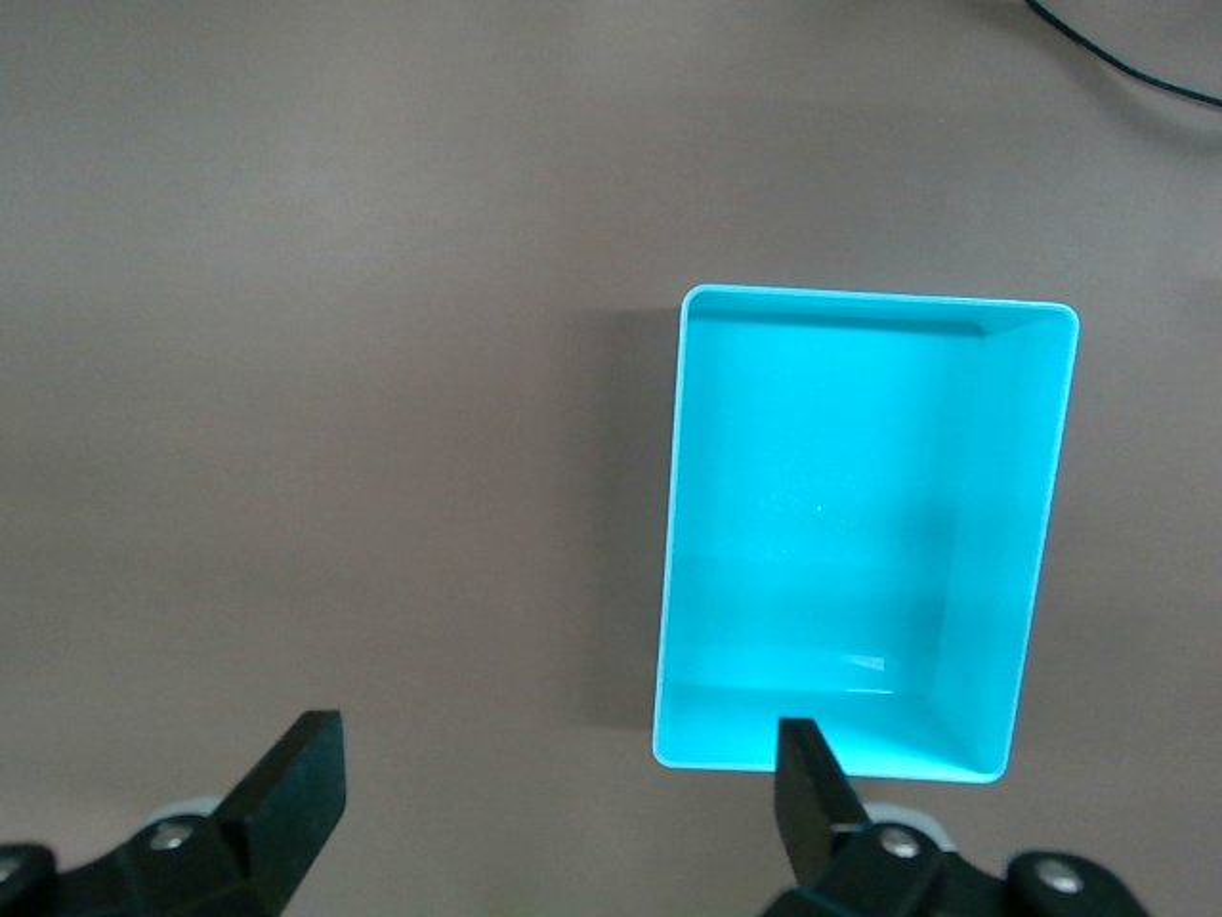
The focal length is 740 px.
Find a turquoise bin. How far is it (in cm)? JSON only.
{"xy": [867, 438], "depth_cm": 55.6}
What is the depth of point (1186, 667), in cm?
58.5
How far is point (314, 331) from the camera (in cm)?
54.8
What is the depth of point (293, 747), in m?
0.13
